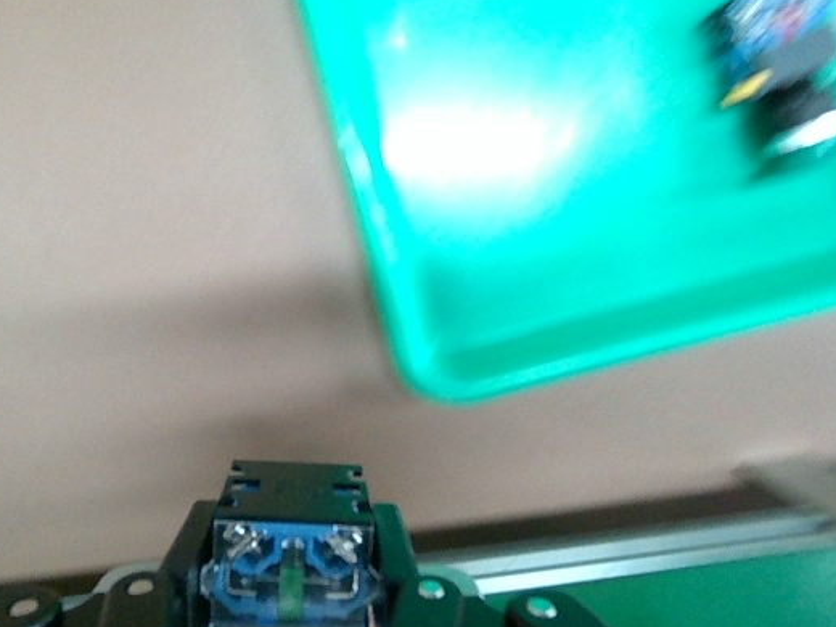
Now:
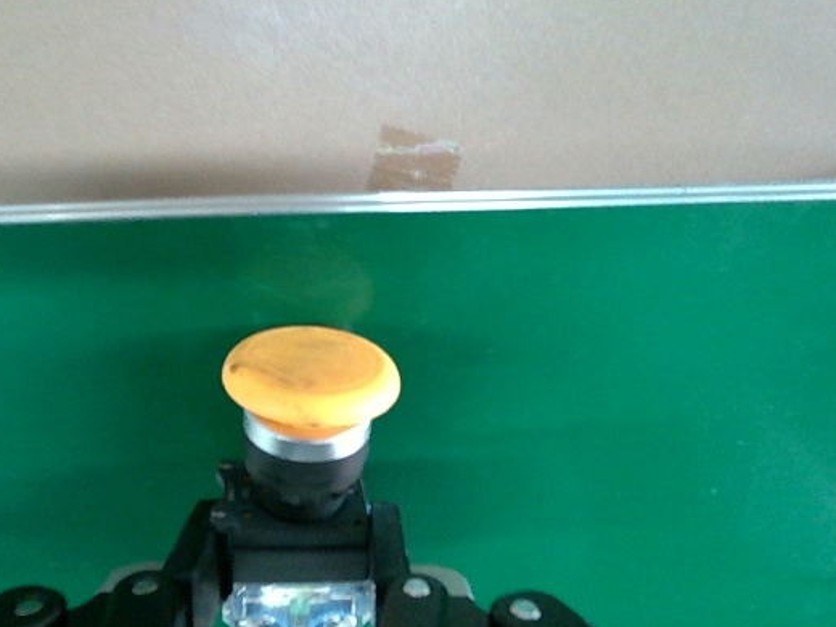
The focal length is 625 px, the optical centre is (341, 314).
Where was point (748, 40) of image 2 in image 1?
[576, 412]
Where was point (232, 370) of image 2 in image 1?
out of view
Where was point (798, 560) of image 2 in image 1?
out of view
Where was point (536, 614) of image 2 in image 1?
on the gripper
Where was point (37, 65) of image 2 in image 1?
[109, 485]
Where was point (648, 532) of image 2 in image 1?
out of view
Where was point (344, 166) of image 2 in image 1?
hidden
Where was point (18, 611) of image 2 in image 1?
on the gripper
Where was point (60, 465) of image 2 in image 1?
out of view
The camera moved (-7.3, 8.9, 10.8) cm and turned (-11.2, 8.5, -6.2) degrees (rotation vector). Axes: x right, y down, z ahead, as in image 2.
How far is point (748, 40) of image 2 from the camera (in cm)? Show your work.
In image 1: (576, 412)
Lens distortion: small
With the camera's turn undone = (576, 412) rotated by (11.2, -8.5, 6.2) degrees = (468, 306)
Parallax in x = 468 - 748 = -280 px
Pixels from centre = 468 - 341 = 127 px
Depth = (focal length * move right - pixels from centre * move ahead) / parallax = (625 * (-7.3) - 127 * 10.8) / (-280) = (-4562.5 - 1371.6) / (-280) = -5934.1 / (-280) = 21.2 cm
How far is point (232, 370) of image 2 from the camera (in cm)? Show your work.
In image 1: out of view, so can't triangulate
Depth: about 13.5 cm
